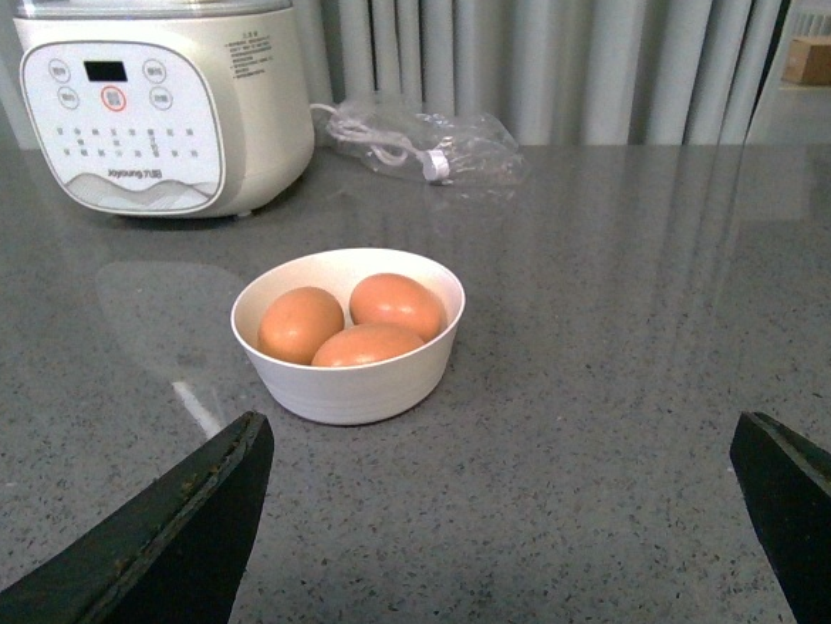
How big is the gap between the gripper tips and the white kitchen appliance at [165, 84]? Answer in centimeters.
about 41.6 centimeters
Say the depth of the egg at [385, 297]. Answer in centimeters.
about 30.6 centimeters
Figure out the distance from the fingertips to the white bowl at [357, 394]. Answer in centimeters.
about 16.1 centimeters
left or right of the gripper, the egg at [385, 297]?
left
